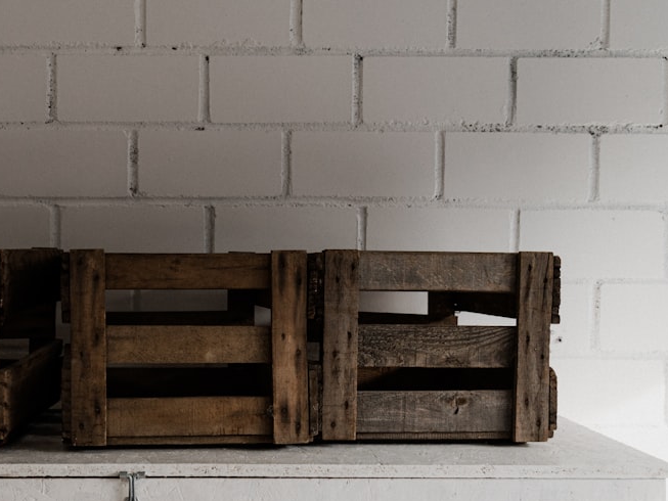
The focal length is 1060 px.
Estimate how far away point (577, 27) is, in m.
1.904
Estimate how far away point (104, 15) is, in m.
1.883
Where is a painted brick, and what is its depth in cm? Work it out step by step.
Position in the image: (435, 90)
Edge pixels: (361, 90), (508, 89)
Apparent span = √((508 − 361)² + (90 − 89)²) = 147 px
Actual span ≈ 26.5 cm
Depth = focal length × actual span / apparent span = 1060 × 26.5 / 147 = 191.1 cm
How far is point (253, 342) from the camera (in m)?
1.475
